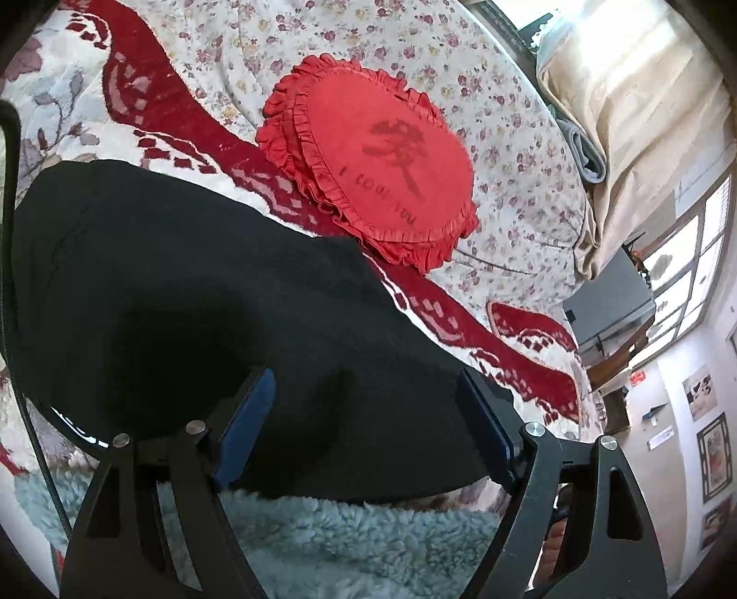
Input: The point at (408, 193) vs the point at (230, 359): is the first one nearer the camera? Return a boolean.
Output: False
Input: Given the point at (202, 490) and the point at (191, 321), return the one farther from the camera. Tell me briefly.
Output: The point at (191, 321), by depth.
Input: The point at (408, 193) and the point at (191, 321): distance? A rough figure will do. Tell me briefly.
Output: About 353 millimeters.
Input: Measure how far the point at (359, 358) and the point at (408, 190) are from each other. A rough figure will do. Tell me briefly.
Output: About 283 millimeters.
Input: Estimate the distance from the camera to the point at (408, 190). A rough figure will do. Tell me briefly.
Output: Its depth is about 400 millimeters.
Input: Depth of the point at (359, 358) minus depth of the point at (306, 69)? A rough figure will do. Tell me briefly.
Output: About -153 millimeters.
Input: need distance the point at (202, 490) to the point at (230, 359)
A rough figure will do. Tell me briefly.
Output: Somewhere around 109 millimeters.
